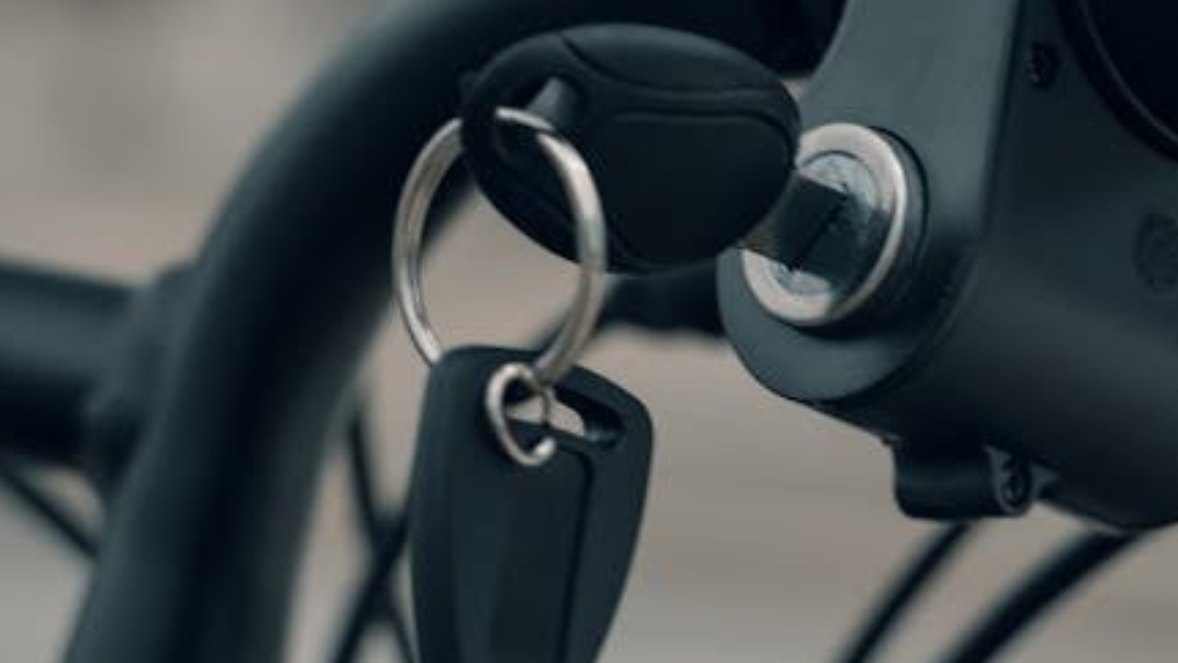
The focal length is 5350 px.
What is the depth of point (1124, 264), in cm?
48.7
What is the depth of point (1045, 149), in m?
0.478
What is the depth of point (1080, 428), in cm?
48.9
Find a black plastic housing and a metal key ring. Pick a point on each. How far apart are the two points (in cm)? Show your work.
Black plastic housing: pixel (1031, 182), depth ≈ 47.6 cm
Metal key ring: pixel (582, 220), depth ≈ 45.1 cm
Gap in the image plane ≈ 3.9 cm
Depth gap = 47.6 − 45.1 = 2.5 cm
Distance = √(gap in the image plane² + depth gap²) = √(3.9² + 2.5²) = 4.6 cm
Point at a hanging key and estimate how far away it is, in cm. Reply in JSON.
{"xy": [505, 636], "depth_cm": 46.2}
